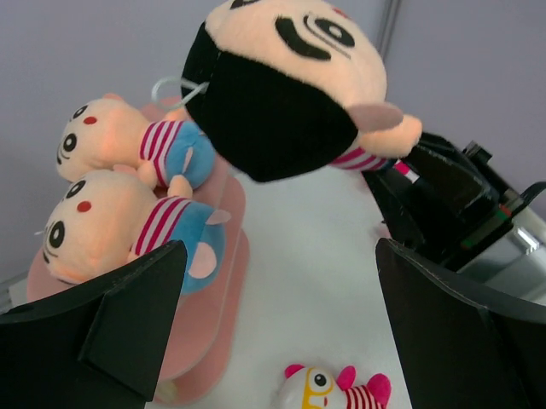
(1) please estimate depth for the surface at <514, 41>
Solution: 727 millimetres.
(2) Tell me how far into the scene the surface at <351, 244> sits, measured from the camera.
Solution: 790 millimetres.
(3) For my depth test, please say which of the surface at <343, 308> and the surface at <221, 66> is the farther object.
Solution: The surface at <343, 308>.
